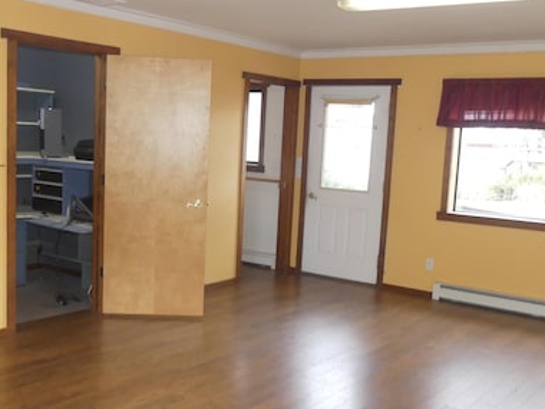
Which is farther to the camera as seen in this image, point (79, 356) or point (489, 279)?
point (489, 279)

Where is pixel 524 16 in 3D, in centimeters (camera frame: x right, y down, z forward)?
(176, -131, 493)

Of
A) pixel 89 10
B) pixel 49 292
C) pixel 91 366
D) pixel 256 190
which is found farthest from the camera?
pixel 256 190

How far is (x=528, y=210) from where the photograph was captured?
623 cm

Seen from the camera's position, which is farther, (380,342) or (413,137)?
(413,137)

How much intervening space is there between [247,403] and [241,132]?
11.2 ft

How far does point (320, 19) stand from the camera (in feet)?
17.4

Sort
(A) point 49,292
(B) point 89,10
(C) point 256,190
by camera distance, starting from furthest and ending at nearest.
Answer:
(C) point 256,190, (A) point 49,292, (B) point 89,10

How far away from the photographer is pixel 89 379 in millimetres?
3899

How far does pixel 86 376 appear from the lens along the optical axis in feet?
12.9

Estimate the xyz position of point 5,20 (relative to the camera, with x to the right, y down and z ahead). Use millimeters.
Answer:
(-1781, -1221, 4440)

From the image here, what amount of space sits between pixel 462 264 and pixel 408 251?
0.55 meters

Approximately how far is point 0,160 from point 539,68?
4.50 metres

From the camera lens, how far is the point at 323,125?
7.23 meters

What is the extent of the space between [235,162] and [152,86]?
5.17ft

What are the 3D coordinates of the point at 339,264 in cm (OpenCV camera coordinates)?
(70, 64, 720)

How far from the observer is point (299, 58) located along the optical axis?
7.26 meters

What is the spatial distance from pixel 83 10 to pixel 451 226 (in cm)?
381

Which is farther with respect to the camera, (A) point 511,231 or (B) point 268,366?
(A) point 511,231

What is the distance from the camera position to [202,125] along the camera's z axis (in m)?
5.30

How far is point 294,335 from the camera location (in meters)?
5.10

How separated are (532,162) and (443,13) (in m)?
1.96

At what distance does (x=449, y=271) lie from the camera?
652 centimetres
